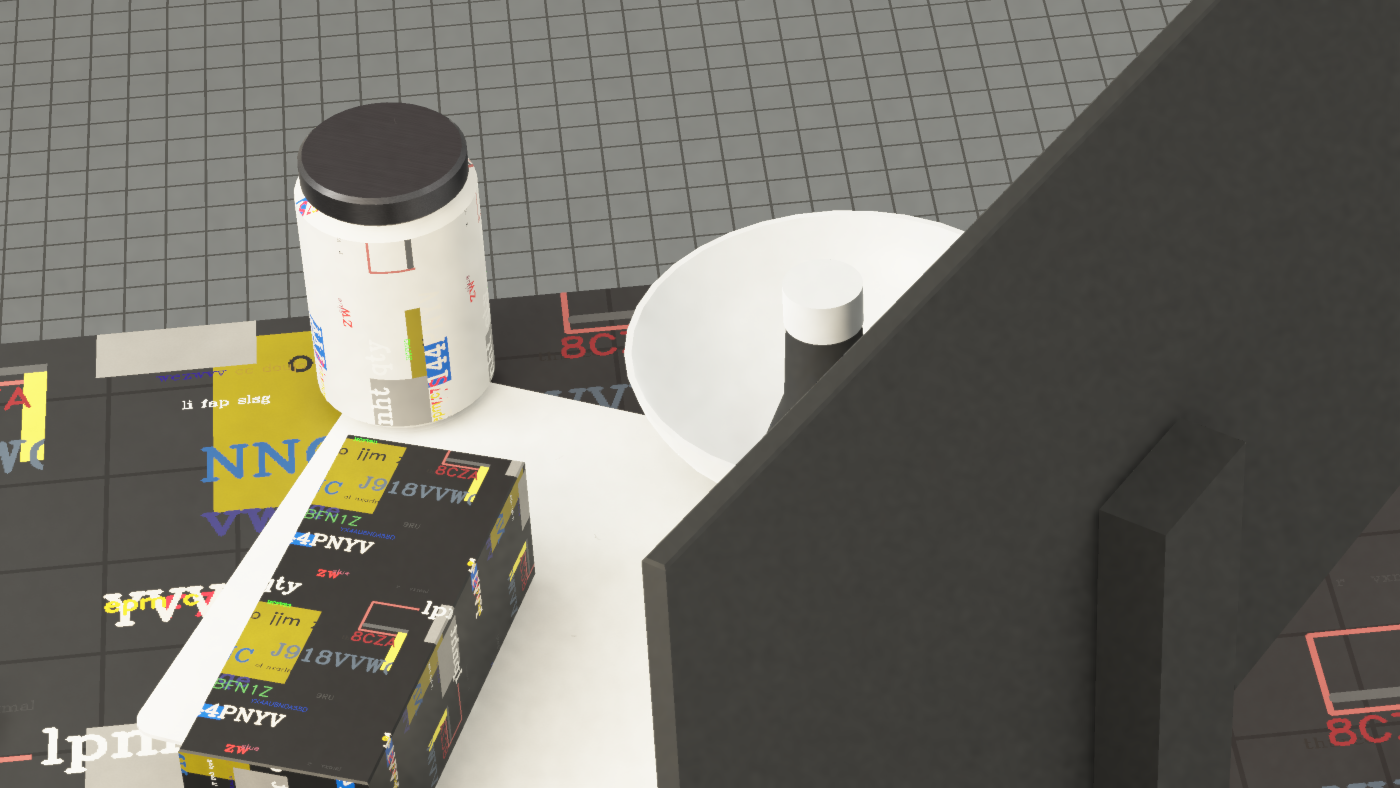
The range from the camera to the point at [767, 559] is 1.23m.
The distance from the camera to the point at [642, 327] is 1.88m.
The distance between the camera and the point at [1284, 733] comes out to 1.74m.
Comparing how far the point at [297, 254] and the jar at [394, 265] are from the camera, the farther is the point at [297, 254].
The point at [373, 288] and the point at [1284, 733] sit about 0.43m from each other.
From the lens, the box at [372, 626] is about 1.72m away.
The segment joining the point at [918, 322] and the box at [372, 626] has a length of 0.51m.
